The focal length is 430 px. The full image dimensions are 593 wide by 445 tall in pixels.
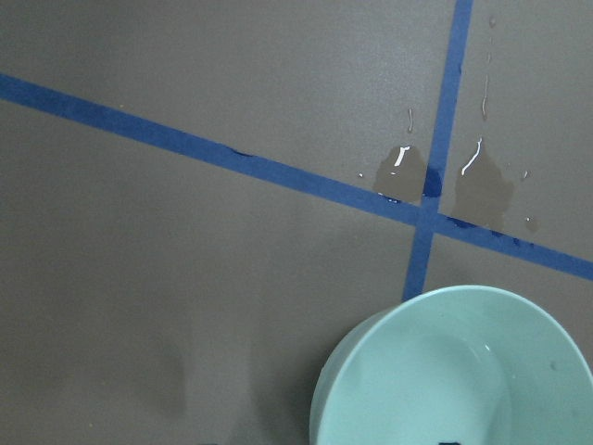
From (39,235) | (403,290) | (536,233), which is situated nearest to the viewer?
(39,235)

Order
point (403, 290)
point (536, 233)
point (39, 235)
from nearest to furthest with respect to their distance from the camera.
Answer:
point (39, 235) → point (403, 290) → point (536, 233)

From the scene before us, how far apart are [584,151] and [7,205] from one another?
0.280 meters

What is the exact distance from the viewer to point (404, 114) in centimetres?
21.0

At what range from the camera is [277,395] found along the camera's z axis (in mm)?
183

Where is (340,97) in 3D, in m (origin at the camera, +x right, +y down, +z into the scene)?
(0.021, -0.060, 0.203)

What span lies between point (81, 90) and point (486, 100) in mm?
193

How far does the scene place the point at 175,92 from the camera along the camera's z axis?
185 mm

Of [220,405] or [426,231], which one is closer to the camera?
[220,405]

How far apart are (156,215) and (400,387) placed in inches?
5.11

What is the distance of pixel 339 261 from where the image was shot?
7.68 inches

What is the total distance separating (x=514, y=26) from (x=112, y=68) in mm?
205

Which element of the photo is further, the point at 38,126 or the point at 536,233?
the point at 536,233

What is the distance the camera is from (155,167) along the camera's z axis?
0.180 meters

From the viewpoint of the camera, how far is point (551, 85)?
0.233 metres

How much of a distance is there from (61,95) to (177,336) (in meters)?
0.109

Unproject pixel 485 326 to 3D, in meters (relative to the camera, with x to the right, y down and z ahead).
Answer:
(0.081, 0.044, 0.186)

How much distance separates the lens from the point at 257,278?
18.6 cm

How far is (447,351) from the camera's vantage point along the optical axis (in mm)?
195

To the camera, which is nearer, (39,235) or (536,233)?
(39,235)

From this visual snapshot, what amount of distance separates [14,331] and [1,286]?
0.018 metres

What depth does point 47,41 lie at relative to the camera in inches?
6.90

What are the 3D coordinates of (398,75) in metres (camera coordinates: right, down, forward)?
(0.050, -0.073, 0.211)
